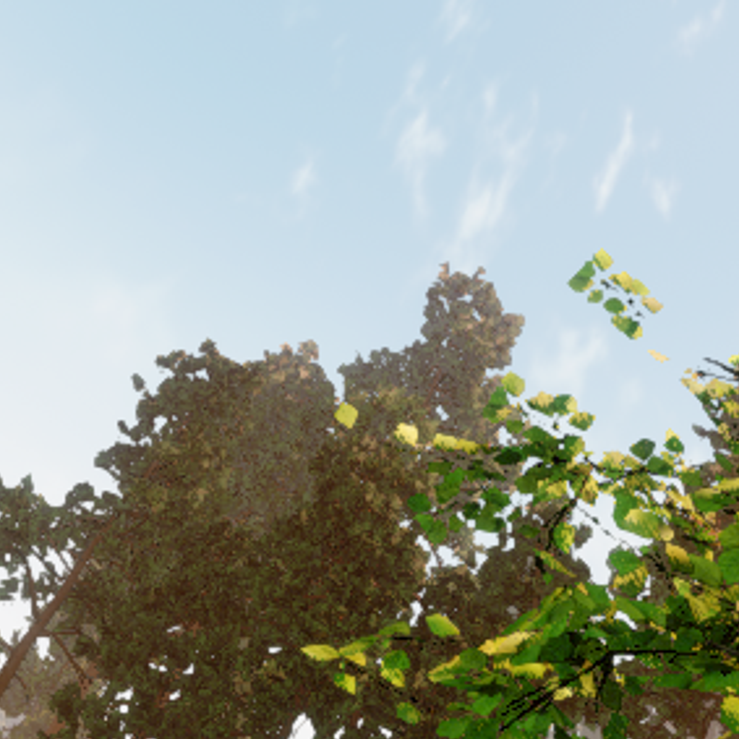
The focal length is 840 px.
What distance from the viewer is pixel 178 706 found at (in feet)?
134

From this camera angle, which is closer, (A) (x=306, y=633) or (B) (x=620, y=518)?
(B) (x=620, y=518)

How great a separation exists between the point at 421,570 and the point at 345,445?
824cm

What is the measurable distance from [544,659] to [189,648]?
3984cm

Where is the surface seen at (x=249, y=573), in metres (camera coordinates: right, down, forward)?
(-5.24, 9.67, 41.11)

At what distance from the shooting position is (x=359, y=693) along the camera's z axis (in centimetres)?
3542

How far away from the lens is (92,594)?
155 ft

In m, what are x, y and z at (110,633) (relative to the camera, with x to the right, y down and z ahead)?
(-11.63, 12.52, 42.57)

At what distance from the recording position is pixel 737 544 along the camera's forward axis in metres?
5.35

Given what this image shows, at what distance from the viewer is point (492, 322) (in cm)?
7847

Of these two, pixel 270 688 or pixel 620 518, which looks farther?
pixel 270 688

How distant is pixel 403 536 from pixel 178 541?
12128mm

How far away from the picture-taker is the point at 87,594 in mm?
50387

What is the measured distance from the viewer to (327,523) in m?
42.5

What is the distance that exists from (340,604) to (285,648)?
341 cm

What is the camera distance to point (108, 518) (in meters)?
53.7

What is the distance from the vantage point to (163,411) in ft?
176

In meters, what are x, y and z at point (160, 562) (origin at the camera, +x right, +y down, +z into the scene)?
(-11.00, 10.84, 49.56)

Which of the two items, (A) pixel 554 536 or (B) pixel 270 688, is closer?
(A) pixel 554 536

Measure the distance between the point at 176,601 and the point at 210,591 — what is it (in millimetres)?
2322

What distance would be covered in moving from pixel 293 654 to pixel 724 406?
3474cm
